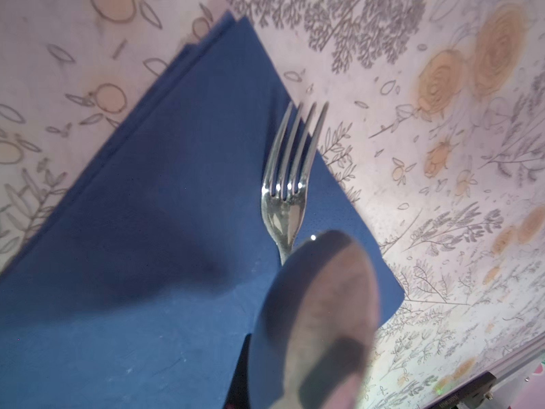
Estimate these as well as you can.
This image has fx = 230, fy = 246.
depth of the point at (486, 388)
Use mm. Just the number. 349
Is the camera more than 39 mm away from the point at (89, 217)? yes
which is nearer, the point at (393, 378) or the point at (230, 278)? point at (230, 278)
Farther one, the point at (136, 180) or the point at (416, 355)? point at (416, 355)
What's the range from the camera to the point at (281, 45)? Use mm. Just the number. 87
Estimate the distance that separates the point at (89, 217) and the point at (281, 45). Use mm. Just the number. 89
